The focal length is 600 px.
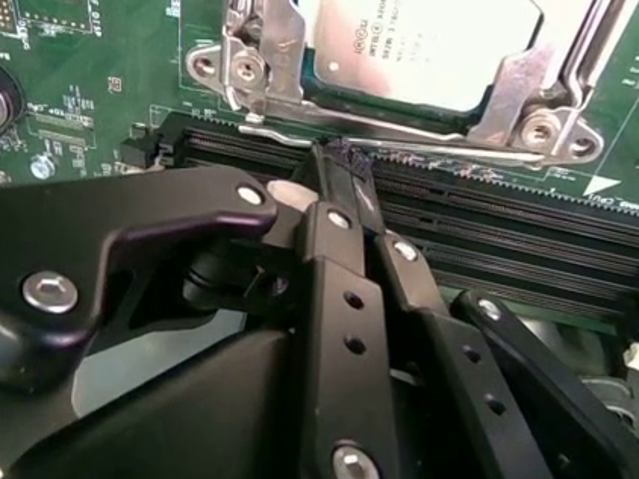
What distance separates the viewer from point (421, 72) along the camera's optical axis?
0.131 metres

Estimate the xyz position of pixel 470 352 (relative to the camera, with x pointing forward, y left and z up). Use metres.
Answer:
(0.099, -0.024, -0.018)

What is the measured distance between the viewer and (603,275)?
167 millimetres

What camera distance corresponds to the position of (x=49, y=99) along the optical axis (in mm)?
164

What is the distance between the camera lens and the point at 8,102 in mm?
162

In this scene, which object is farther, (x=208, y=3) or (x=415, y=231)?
(x=415, y=231)

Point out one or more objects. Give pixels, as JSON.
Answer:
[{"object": "thin wire lever", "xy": [480, 152]}]

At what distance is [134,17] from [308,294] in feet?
0.299

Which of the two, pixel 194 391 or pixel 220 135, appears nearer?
pixel 194 391

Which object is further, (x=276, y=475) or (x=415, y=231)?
(x=415, y=231)

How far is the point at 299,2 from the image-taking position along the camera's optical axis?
4.95 inches

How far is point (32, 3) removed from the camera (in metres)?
0.145

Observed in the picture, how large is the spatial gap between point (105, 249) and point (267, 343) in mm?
27

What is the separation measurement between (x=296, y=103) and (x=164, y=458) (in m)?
0.100

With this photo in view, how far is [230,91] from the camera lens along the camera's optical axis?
14.7 cm

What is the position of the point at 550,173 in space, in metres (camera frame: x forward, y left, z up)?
(0.153, -0.058, 0.017)

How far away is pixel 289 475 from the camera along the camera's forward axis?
6.5 cm
